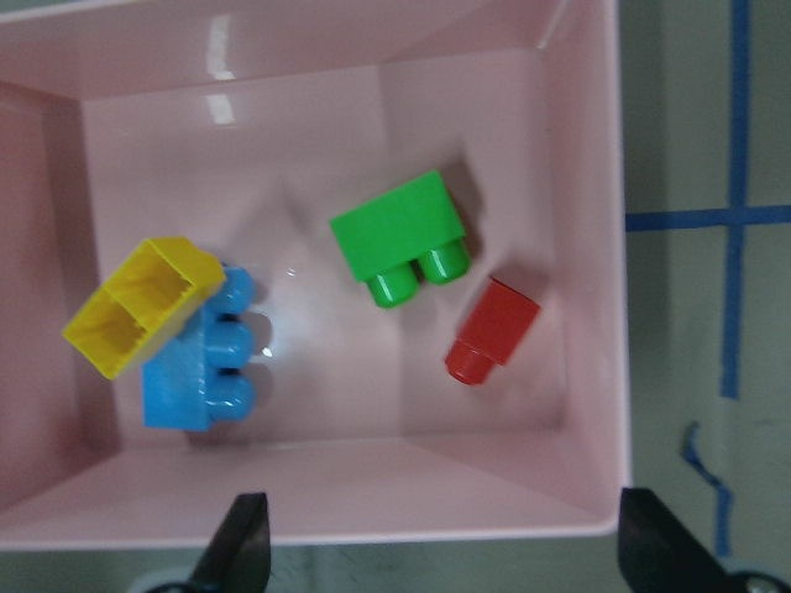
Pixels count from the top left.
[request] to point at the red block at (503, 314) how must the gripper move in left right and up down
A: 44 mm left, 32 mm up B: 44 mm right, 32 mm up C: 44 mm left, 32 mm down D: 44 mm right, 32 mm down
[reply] B
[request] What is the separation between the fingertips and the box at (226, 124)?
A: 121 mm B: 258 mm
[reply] B
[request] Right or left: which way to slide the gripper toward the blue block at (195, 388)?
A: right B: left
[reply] B
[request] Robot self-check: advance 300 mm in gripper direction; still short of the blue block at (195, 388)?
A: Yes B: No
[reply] B
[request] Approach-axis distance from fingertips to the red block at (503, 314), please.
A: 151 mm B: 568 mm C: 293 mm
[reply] A
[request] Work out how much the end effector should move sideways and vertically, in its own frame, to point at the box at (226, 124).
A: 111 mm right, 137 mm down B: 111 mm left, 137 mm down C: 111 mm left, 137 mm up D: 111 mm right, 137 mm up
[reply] C
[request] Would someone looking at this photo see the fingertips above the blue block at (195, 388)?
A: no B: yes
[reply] A
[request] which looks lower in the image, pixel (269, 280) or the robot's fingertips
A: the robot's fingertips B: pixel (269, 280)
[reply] A
